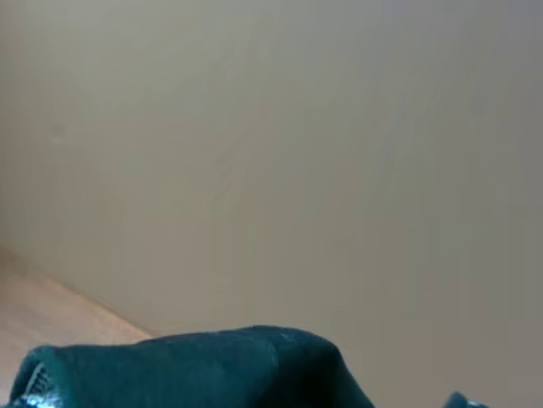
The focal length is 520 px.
the spot at pixel (416, 50) z-depth	434 mm
the spot at pixel (19, 0) camera distance	579 mm
the spot at pixel (370, 211) depth value	507 mm
